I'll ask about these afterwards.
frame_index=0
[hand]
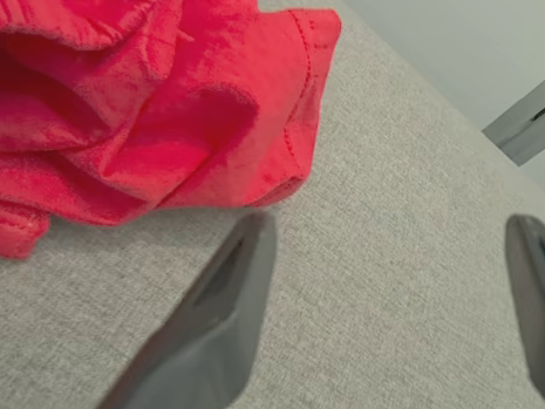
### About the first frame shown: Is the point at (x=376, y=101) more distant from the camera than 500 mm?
No.

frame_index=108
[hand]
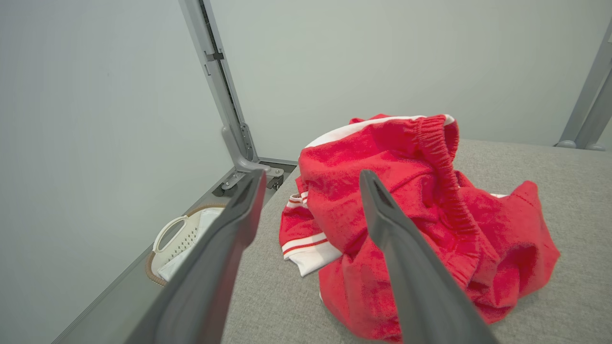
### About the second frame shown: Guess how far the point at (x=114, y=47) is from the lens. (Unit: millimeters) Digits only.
491

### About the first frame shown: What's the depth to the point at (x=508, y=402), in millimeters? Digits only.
254

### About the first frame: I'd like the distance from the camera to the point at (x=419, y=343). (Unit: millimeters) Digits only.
244

